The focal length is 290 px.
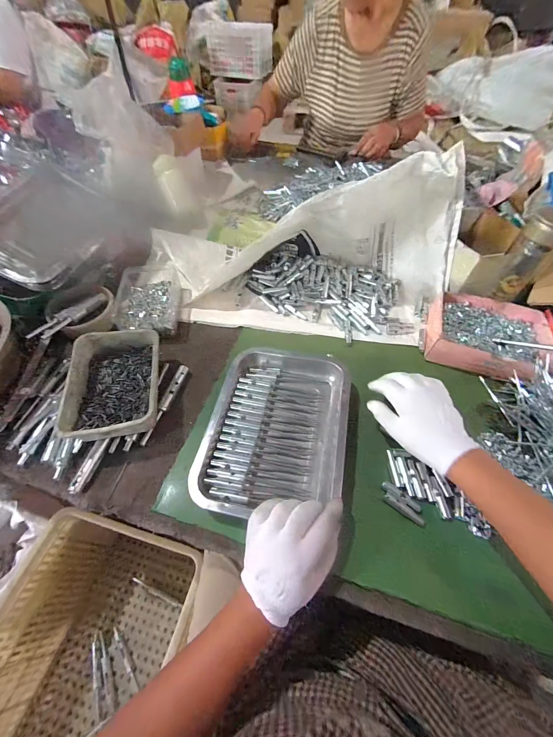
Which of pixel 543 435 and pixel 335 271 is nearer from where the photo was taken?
pixel 543 435

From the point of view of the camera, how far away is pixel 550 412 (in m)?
0.42

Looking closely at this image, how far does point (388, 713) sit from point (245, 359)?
480 millimetres

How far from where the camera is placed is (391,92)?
1.07 meters

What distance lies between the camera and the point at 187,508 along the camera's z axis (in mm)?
376

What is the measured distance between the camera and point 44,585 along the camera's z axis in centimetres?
64.7

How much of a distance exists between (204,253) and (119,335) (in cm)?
29.2

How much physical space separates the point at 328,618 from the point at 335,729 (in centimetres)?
20.5

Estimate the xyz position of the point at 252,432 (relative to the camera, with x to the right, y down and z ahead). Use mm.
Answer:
(-35, 93, 416)

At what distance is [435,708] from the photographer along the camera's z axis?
358 millimetres

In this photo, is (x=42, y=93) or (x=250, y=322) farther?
(x=42, y=93)

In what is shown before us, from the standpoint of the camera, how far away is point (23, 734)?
0.65m

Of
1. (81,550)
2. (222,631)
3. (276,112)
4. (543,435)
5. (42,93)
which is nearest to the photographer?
(222,631)

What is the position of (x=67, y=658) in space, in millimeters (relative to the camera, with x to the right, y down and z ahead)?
(-530, 734, 710)

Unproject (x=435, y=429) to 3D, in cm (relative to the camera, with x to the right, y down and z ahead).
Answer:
(18.6, 7.2, 34.4)

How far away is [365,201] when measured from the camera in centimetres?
49.4

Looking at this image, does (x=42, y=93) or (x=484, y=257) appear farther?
(x=42, y=93)

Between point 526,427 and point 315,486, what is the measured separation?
328 mm

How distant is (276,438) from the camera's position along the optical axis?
0.43 meters

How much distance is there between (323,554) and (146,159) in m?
0.91

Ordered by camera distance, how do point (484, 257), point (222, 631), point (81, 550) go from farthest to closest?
point (81, 550) > point (484, 257) > point (222, 631)

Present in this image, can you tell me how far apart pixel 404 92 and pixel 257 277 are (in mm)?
1013

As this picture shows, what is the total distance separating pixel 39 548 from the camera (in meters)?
0.61
